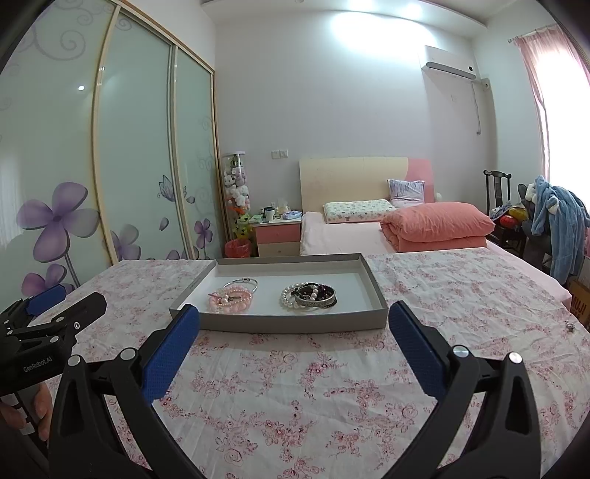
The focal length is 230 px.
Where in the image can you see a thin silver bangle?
[243,282]

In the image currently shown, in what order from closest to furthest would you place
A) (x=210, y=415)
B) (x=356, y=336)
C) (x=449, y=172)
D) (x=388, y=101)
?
(x=210, y=415)
(x=356, y=336)
(x=388, y=101)
(x=449, y=172)

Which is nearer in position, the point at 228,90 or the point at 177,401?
the point at 177,401

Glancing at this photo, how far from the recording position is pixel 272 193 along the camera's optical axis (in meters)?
2.403

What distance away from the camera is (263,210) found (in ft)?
7.768

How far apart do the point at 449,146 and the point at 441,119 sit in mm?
337

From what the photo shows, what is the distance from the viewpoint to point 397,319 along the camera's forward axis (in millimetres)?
95

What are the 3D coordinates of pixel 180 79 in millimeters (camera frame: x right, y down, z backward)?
(-973, -1362, -1393)

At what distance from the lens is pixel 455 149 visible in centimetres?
206.4

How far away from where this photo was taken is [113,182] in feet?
2.990

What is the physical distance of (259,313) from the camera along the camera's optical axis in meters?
0.345

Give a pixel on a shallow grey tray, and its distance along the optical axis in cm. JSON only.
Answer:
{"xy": [280, 324], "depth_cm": 28.7}

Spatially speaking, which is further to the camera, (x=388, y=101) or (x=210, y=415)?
(x=388, y=101)

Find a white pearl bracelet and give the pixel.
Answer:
(287, 299)

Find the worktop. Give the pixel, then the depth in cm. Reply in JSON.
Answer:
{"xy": [332, 398], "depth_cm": 18.8}

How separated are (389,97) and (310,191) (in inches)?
55.57

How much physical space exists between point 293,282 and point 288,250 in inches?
68.97

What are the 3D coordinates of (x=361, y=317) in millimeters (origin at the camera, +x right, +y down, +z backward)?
(88, 102, -276)

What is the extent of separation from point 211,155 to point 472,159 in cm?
309.6

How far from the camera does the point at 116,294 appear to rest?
1.334 ft

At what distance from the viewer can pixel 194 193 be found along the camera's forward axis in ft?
5.974
